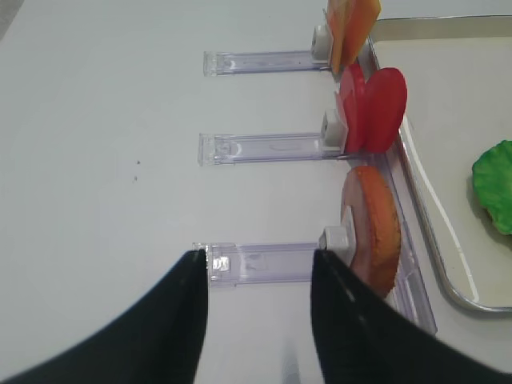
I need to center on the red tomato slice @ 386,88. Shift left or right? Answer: Right.
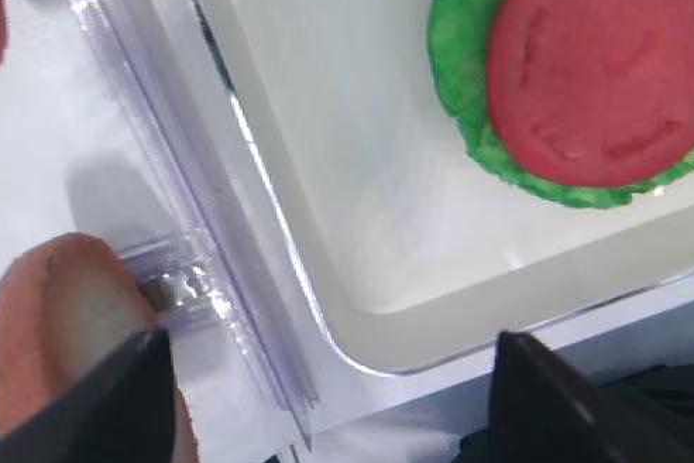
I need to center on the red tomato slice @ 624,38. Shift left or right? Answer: Right.
